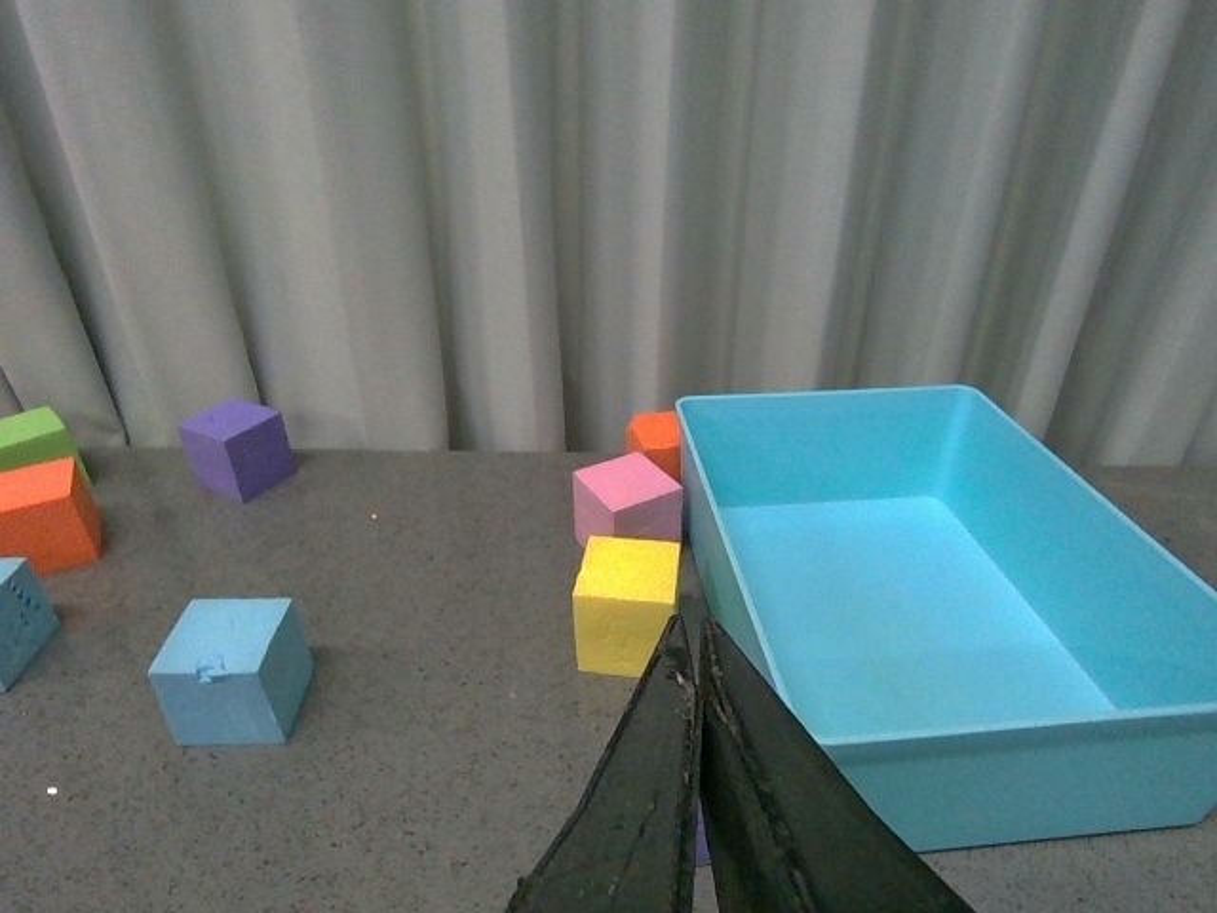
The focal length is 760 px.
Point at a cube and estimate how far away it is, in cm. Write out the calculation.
Position in the image: (231, 674)
Edge pixels: (149, 673), (310, 669)
Size in pixels = √((310 − 149)² + (673 − 669)²) = 161 px
True size ≈ 8.7 cm
Depth = focal length × true size / size in pixels = 760 × 8.7 / 161 = 41.1 cm
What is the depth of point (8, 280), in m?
0.634
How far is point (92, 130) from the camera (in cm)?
56.4
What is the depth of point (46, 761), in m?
0.417
